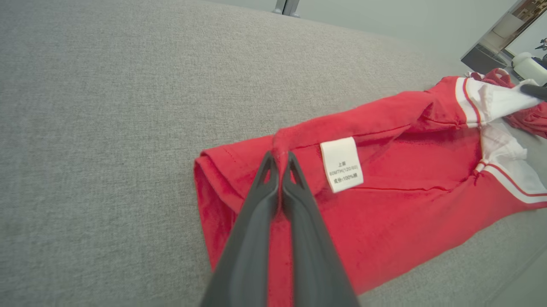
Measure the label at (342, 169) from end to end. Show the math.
Real span ≈ 3.1 cm
Opposite edges: (336, 140), (347, 188)
Span in the image = √((347 − 336)² + (188 − 140)²) = 49 px
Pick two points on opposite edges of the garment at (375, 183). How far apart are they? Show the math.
Real span ≈ 12.6 cm
Opposite edges: (353, 109), (402, 273)
Span in the image = √((402 − 353)² + (273 − 109)²) = 171 px
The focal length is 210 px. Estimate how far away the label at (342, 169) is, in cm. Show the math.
Distance from the camera = focal length × real span / span in the image = 210 × 3.1 / 49 = 13.3 cm
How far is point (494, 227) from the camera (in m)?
0.220
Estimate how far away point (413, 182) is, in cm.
19.7
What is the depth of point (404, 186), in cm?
19.1
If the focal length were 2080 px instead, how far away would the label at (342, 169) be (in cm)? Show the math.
Distance from the camera = focal length × real span / span in the image = 2080 × 3.1 / 49 = 131.6 cm
